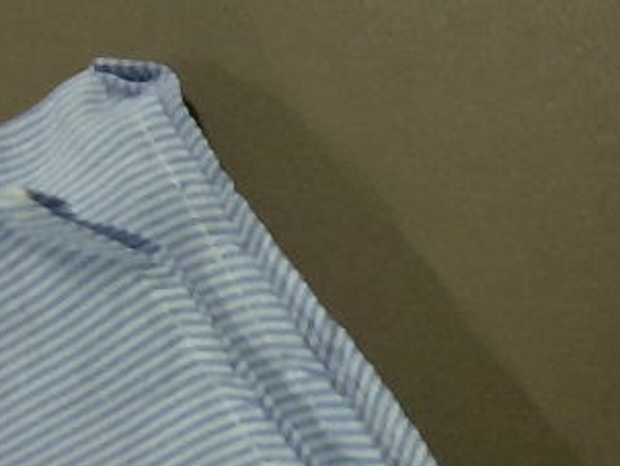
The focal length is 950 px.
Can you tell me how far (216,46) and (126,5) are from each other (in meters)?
0.023

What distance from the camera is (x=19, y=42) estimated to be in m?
0.213

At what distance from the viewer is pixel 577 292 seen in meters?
0.174

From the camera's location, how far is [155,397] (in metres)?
0.179

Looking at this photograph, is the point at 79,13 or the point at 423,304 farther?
the point at 79,13

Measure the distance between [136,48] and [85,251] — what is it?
0.048 m

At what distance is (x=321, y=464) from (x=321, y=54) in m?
0.081

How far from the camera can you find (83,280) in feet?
0.601

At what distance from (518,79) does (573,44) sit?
1.2 cm

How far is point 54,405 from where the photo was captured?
18.6cm

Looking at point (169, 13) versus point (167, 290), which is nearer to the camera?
point (167, 290)

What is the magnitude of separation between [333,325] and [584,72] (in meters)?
0.066

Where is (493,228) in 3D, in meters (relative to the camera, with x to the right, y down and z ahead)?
(0.035, -0.001, 0.179)

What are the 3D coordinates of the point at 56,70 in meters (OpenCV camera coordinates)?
(-0.055, -0.035, 0.209)

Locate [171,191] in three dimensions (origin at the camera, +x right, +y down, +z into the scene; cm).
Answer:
(-2.6, -0.8, 18.2)

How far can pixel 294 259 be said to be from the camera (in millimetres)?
190

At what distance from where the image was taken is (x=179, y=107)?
18.8 cm

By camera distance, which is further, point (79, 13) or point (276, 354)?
point (79, 13)

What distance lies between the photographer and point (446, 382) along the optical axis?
179 mm

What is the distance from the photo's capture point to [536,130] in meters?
0.178
